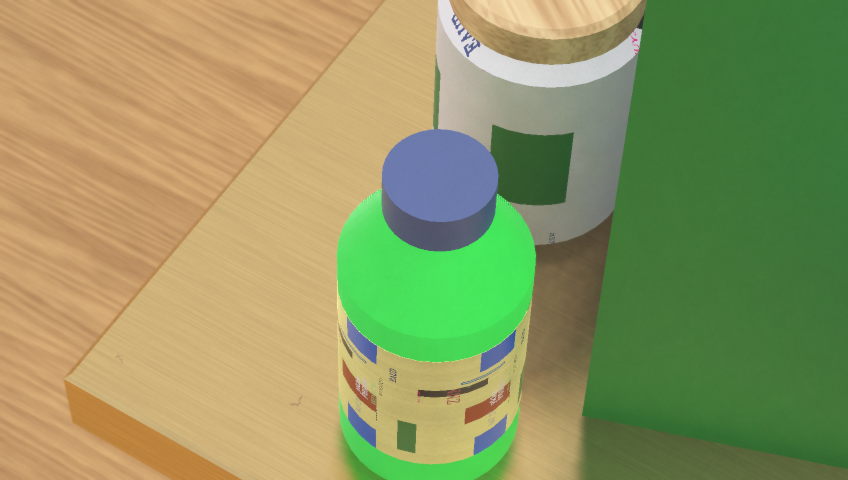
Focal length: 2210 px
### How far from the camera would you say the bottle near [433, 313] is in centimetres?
Its depth is about 58.0cm.

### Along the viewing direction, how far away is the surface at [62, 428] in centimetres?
Roughly 171.2cm from the viewpoint.

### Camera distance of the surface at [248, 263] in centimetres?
I'd estimate 69.5cm.

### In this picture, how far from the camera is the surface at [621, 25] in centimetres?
The depth is 62.4cm.

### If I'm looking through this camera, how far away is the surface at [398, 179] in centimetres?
56.8cm or so.

